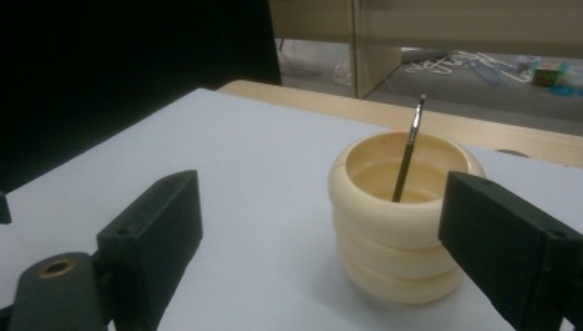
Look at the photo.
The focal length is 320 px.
Is the holder at (399, 213) less than 0.12 m from the camera? True or false? -> False.
distance from camera to the point at (284, 31) in m? -> The point at (284, 31) lies at roughly 1.913 m from the camera.
The point at (276, 141) is how far from the camera in m? -> Looking through the camera, the point at (276, 141) is about 0.448 m away.
Can you estimate how far the holder at (399, 213) is from the point at (247, 293) in m? -> A string stretched from the point at (247, 293) to the holder at (399, 213) would measure 0.152 m.
Would the point at (111, 6) be farther from the viewpoint than the point at (247, 293)? True or false? -> True.
what is distance of the point at (310, 223) to the camera
(Unit: m) -> The estimated depth of the point at (310, 223) from the camera is 0.317 m.
Which is farther from the spot the photo was taken from, the point at (533, 148) or the point at (346, 253)? -> Out of the point at (533, 148) and the point at (346, 253), the one further from the camera is the point at (533, 148).
